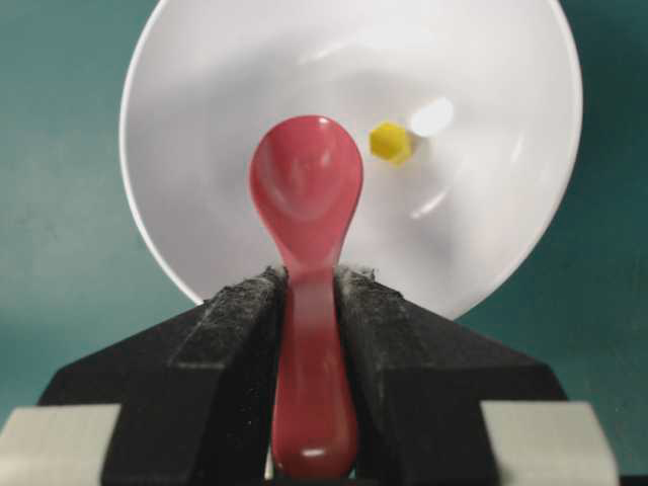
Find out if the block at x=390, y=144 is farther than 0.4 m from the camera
No.
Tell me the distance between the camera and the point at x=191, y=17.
0.242 m.
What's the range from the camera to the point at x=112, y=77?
0.310 m.
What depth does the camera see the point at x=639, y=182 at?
0.244 m.
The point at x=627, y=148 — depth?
0.245 m.
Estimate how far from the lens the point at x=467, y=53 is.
0.249 m.
